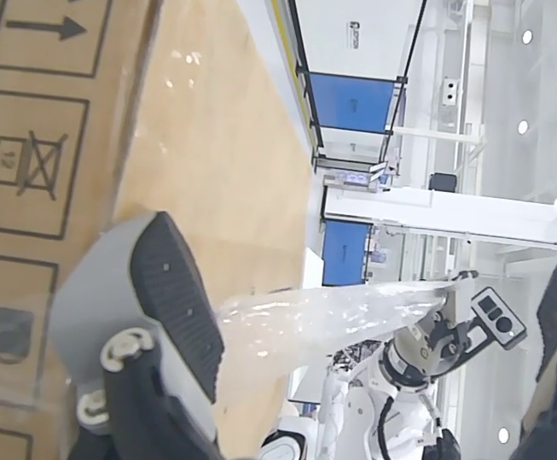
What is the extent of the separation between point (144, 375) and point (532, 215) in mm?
5301

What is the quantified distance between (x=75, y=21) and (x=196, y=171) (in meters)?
0.05

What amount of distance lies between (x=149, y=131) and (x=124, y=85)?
0.041ft

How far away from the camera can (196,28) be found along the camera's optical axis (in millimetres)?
128

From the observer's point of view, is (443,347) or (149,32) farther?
(443,347)

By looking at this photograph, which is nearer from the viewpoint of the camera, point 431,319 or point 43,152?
point 43,152

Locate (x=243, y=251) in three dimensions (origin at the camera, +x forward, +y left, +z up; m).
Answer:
(0.197, 0.016, -0.010)

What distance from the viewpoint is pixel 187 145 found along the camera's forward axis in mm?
134

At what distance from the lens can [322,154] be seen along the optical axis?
6568mm

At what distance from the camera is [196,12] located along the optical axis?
12.7cm

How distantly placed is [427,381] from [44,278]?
15.54 inches

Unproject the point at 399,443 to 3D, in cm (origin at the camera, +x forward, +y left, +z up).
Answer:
(42.5, -12.9, -23.3)

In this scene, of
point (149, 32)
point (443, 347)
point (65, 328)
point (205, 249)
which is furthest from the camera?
point (443, 347)

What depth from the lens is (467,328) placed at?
0.37 metres

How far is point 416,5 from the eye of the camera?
305.2 cm

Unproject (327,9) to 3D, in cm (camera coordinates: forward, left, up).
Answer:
(337.8, -39.6, 185.4)

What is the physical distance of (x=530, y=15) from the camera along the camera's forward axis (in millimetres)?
5656

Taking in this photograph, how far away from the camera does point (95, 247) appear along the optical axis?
100 millimetres

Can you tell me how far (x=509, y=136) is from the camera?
5958 millimetres

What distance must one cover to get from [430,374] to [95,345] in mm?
374

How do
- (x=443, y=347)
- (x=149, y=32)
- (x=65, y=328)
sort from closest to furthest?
(x=65, y=328) < (x=149, y=32) < (x=443, y=347)

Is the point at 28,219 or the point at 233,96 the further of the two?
the point at 233,96

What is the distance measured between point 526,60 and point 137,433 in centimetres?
741.8
